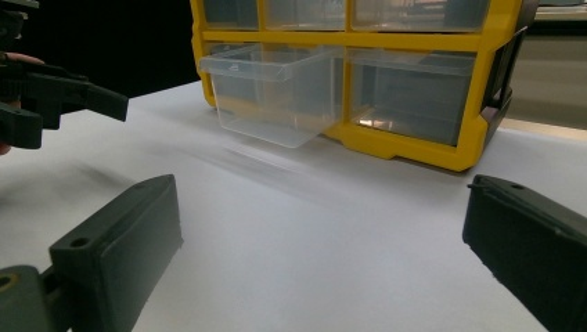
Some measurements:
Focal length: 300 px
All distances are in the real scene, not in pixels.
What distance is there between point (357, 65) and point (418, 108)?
7.3 cm.
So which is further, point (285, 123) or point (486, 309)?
Point (285, 123).
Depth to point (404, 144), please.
28.9 cm.
